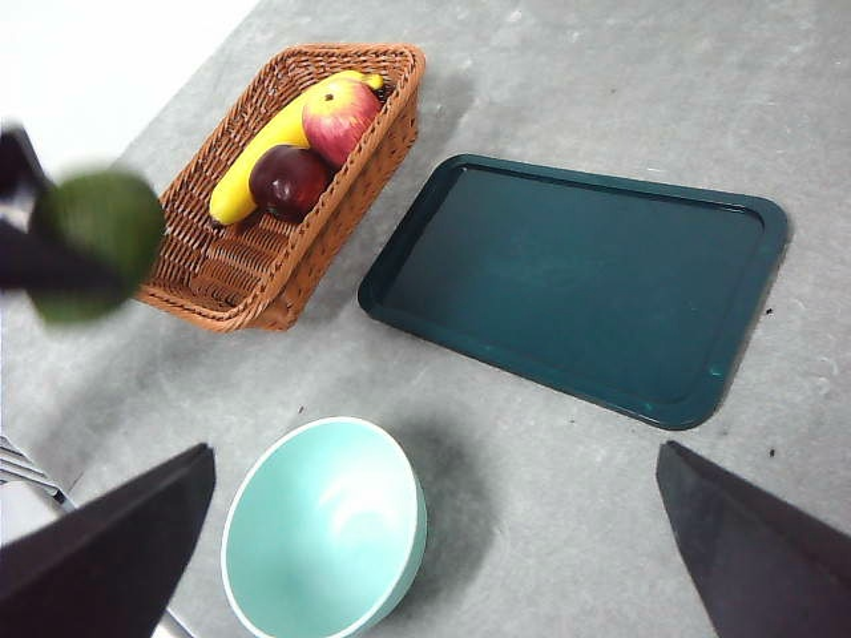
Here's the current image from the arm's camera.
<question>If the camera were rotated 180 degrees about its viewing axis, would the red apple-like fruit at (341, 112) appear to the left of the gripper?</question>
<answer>no</answer>
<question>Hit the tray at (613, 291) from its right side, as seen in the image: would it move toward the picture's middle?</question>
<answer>yes</answer>
